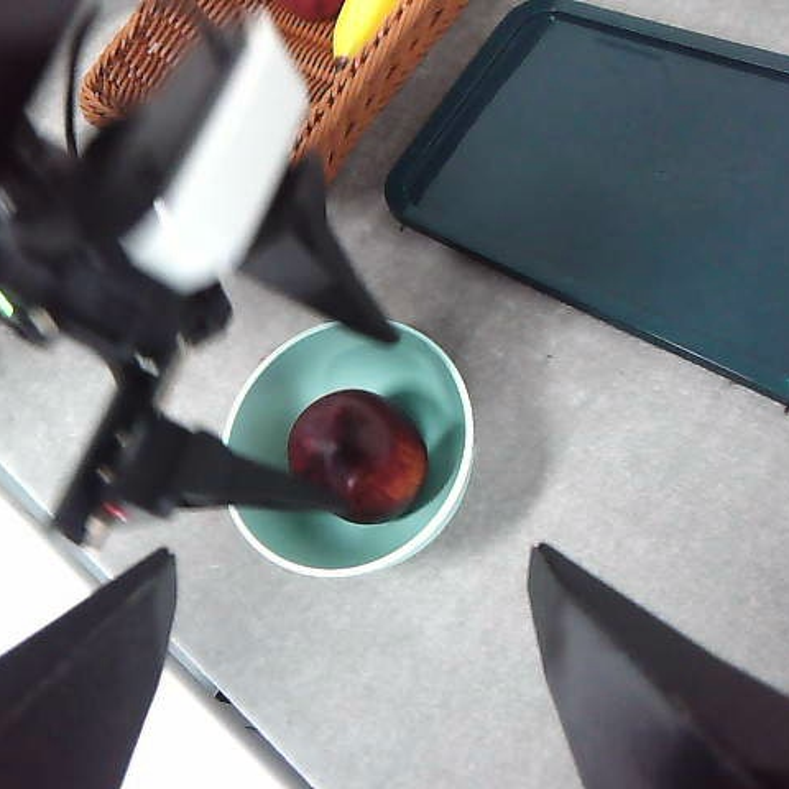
the dark tray at pixel (659,173) approach-axis distance ahead of gripper (centimeters) = 28.3
the dark tray at pixel (659,173) side-to-side offset relative to the gripper (centimeters; use signs: + is right) = 15.5
tip-to-basket at pixel (349,94) offset (centimeters; positive means right and up and forward) = -0.1, 7.7, 31.9
